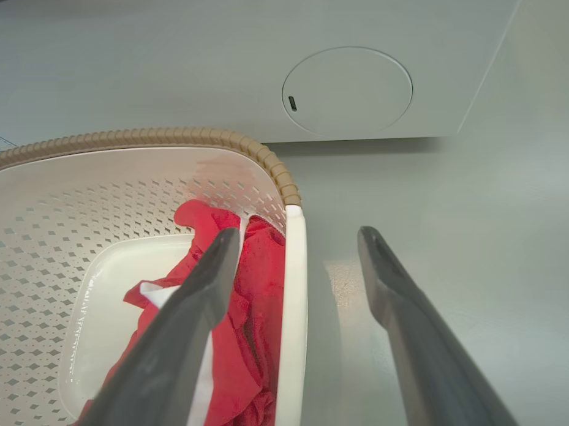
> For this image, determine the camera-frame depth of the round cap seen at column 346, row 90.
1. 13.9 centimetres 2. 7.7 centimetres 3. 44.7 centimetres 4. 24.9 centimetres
4
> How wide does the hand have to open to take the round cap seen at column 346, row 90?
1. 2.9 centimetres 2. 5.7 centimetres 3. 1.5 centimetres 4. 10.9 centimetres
4
